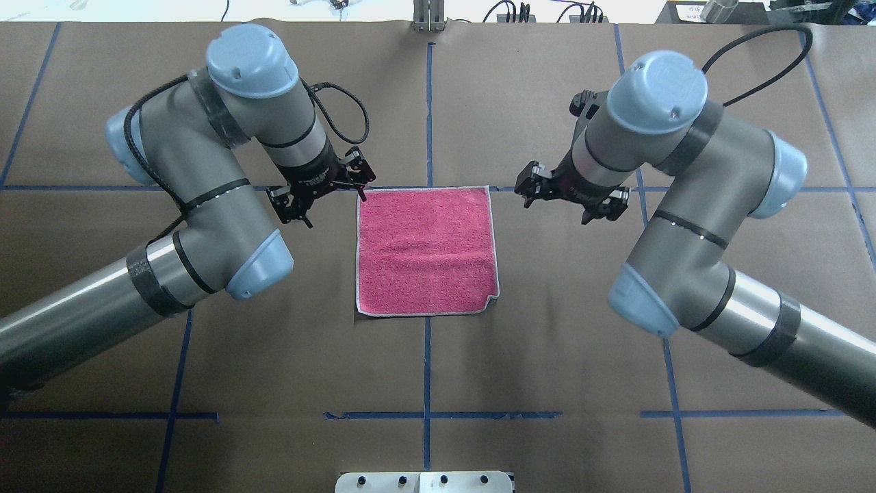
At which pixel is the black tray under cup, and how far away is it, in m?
(674, 12), 1.101 m
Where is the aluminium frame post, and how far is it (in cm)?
(428, 15), 98.9 cm
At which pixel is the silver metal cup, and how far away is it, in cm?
(715, 11), 107.7 cm
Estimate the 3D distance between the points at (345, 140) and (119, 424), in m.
0.60
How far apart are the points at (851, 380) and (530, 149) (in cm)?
61.4
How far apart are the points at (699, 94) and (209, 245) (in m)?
0.48
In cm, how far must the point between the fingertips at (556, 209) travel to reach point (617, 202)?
11.2
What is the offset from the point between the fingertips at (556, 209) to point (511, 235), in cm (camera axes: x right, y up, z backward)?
-5.0, -3.8, -12.4
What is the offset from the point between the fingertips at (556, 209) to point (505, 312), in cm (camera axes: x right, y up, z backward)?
-6.8, -16.9, -7.9
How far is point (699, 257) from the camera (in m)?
0.46
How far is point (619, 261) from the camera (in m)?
0.85
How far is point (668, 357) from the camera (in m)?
0.79
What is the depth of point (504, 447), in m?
0.74
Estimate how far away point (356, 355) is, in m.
0.79
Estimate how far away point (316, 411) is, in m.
0.76
